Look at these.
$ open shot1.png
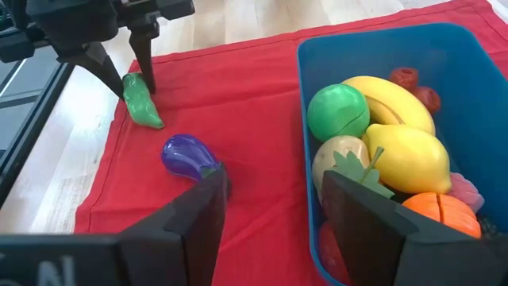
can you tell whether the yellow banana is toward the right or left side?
right
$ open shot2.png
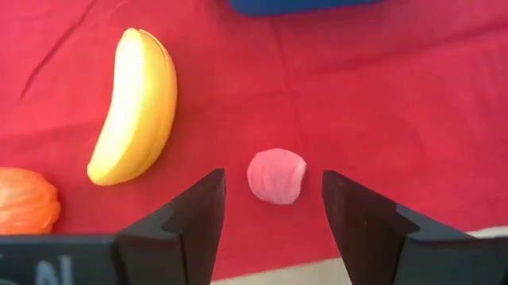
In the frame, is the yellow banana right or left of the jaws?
left
